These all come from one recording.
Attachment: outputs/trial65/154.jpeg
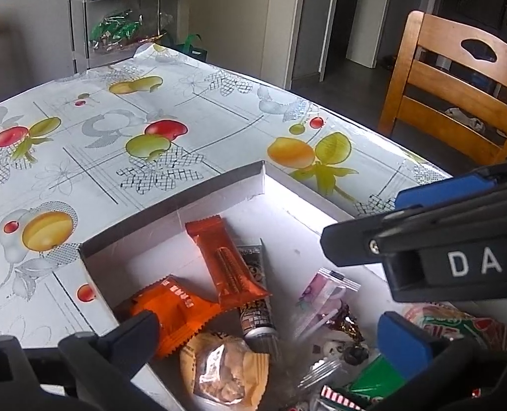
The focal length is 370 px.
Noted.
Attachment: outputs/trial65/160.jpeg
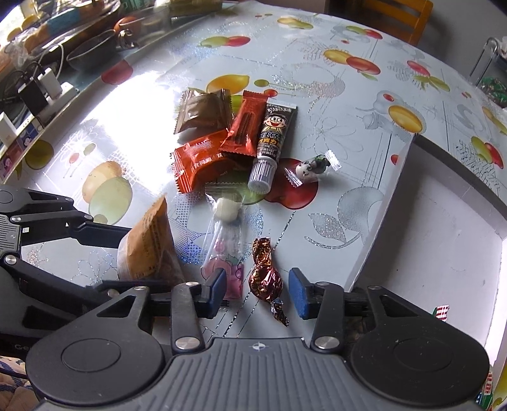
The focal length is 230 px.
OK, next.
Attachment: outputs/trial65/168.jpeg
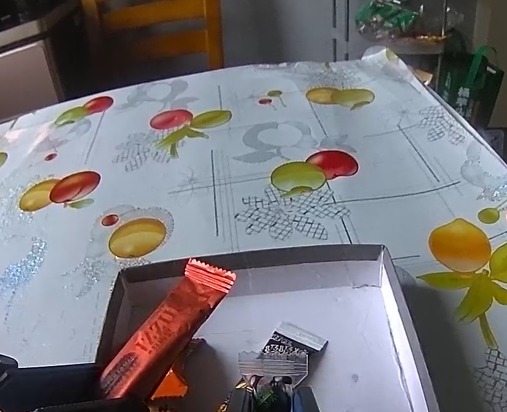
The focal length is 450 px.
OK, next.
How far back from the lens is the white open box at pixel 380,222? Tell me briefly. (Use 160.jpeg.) Close to 15.8 cm.
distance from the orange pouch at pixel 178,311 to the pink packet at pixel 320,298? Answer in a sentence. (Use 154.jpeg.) The distance is about 10.5 cm.
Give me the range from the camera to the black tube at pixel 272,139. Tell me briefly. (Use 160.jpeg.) About 21.2 cm from the camera.
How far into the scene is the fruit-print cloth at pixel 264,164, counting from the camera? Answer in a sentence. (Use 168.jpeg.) That's 47.7 cm.
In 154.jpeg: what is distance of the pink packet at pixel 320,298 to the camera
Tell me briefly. 26.2 cm or so.
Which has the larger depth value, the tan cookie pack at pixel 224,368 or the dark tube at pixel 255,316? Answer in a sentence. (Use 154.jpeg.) That would be the dark tube.
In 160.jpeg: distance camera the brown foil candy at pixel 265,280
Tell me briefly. About 16.6 cm from the camera.
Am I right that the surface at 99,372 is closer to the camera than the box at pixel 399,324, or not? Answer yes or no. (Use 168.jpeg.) Yes.
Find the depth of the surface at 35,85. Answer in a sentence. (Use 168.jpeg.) That's 115.8 cm.
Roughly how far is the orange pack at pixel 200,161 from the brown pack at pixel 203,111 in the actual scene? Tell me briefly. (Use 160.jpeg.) Approximately 6.5 cm.
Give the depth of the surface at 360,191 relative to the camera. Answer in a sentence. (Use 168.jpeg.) It's 42.5 cm away.
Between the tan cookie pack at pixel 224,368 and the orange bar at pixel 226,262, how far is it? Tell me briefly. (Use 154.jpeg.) Just about 9.2 cm.
